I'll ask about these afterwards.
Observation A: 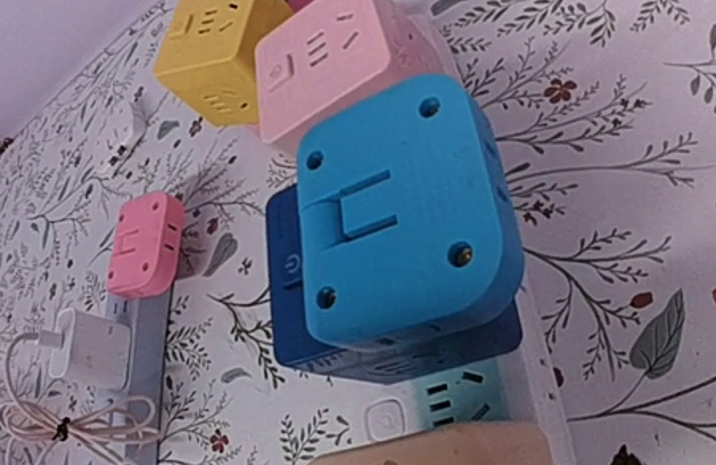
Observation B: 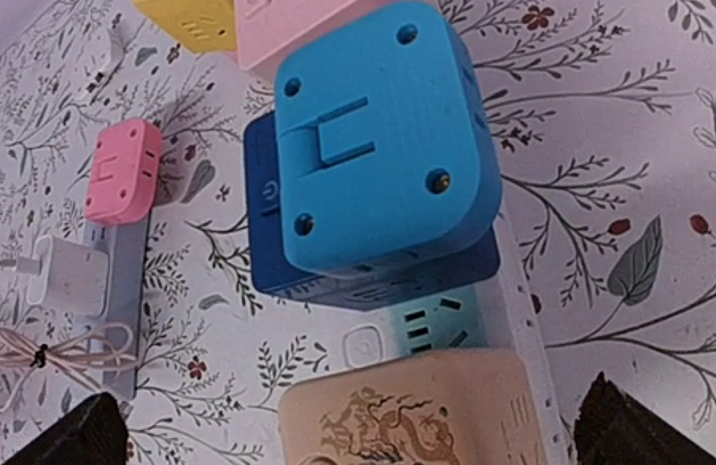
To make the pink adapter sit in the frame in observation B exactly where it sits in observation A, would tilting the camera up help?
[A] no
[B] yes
B
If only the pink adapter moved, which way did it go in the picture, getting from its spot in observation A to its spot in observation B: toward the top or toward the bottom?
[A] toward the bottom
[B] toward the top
B
